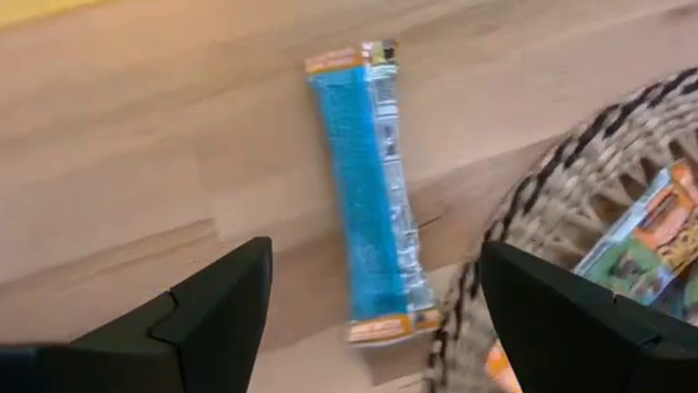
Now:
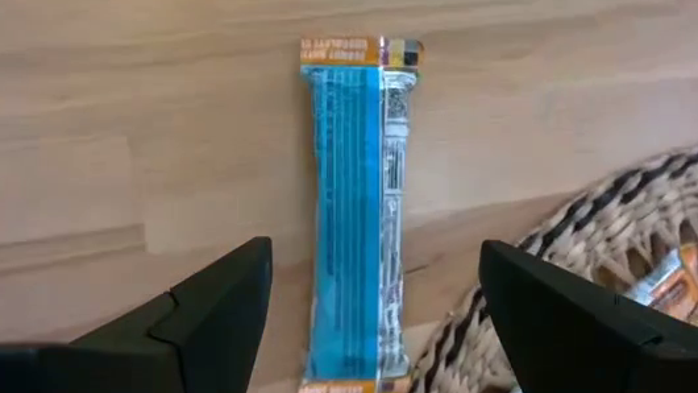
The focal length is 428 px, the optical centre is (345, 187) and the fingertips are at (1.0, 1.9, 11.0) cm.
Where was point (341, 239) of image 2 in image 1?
[359, 201]
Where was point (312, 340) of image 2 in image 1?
[353, 286]
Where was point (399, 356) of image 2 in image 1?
[425, 290]
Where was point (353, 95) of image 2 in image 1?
[348, 91]
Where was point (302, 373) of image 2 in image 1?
[350, 315]
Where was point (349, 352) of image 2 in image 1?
[382, 292]
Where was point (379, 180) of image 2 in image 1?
[378, 150]
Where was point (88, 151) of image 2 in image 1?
[169, 168]
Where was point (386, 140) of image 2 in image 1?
[379, 119]
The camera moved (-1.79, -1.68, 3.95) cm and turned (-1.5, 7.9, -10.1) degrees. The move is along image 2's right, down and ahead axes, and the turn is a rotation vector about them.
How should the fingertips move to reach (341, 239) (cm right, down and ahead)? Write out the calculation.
Same point in image 1: (359, 201)
Lens distortion: small
With the camera's turn undone = (359, 201) rotated by (1.5, -7.9, 10.1) degrees = (298, 187)
Shift in y = 187 - 239 = -52 px
Pixels from centre = 187 - 187 = 0 px
Depth = (focal length * move down - pixels from centre * move ahead) / shift = (428 * (-1.68) - 0 * 3.95) / (-52) = (-719.04 - 0) / (-52) = -719.04 / (-52) = 13.8 cm
Right of the camera = (x - centre x) * depth / focal length = (341 - 345) * 13.8 / 428 = -0.1 cm
Down from the camera = (y - centre y) * depth / focal length = (239 - 187) * 13.8 / 428 = 1.7 cm
From the fingertips = (right, down, depth) - fingertips = (-0.1, 1.7, 13.8) - (1.0, 1.9, 11.0) = (-1.1, -0.2, 2.8) cm
Would the fingertips close on that exact spot? no
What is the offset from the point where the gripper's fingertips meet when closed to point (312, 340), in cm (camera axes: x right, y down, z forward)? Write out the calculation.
Same point in image 1: (353, 286)
Lens distortion: small
With the camera's turn undone = (353, 286) rotated by (1.5, -7.9, 10.1) degrees = (278, 270)
Shift in y = 270 - 340 = -70 px
Pixels from centre = 270 - 187 = 83 px
Depth = (focal length * move down - pixels from centre * move ahead) / shift = (428 * (-1.68) - 83 * 3.95) / (-70) = (-719.04 - 327.85) / (-70) = -1046.89 / (-70) = 15.0 cm
Right of the camera = (x - centre x) * depth / focal length = (312 - 345) * 15.0 / 428 = -1.2 cm
Down from the camera = (y - centre y) * depth / focal length = (340 - 187) * 15.0 / 428 = 5.4 cm
From the fingertips = (right, down, depth) - fingertips = (-1.2, 5.4, 15.0) - (1.0, 1.9, 11.0) = (-2.2, 3.5, 4.0) cm
Would the fingertips close on that exact spot? no
